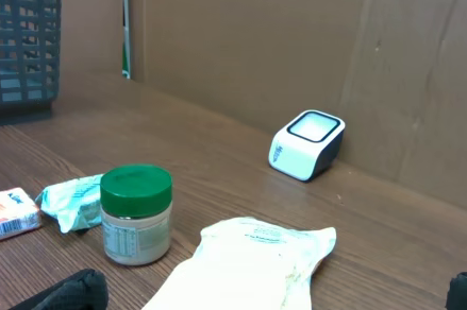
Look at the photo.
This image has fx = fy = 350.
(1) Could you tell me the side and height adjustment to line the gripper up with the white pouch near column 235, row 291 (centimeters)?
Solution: left 4.5 centimeters and down 15.8 centimeters
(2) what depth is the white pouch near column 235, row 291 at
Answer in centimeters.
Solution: 30.3 centimeters
